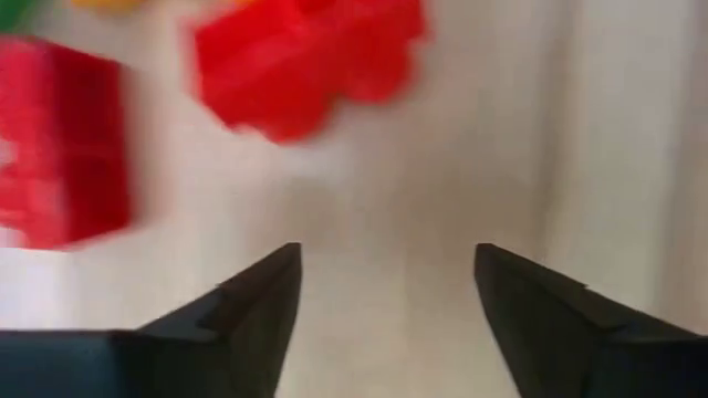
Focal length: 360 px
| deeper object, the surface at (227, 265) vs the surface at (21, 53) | The surface at (227, 265) |
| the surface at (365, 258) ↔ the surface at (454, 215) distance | 37 millimetres |
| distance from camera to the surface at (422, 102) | 129 millimetres |
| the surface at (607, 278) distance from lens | 137 millimetres |
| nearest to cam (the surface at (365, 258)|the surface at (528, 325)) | The surface at (528, 325) |
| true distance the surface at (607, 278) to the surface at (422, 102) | 99 millimetres |
